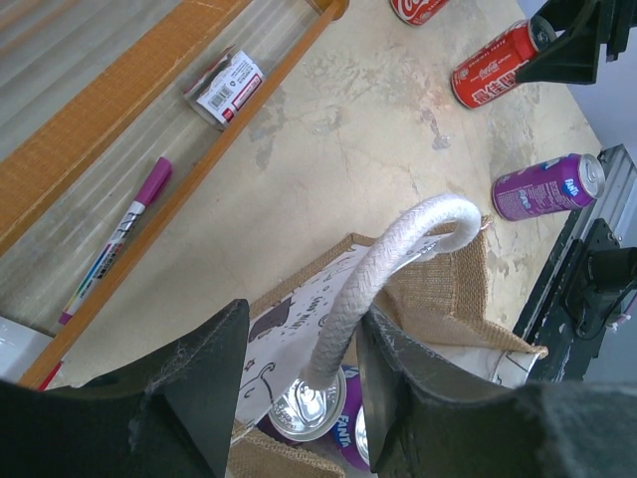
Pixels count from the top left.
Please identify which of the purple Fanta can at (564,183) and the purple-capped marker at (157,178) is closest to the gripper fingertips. the purple-capped marker
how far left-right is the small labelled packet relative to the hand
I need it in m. left 0.078m
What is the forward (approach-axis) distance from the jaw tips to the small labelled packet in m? roughly 0.241m
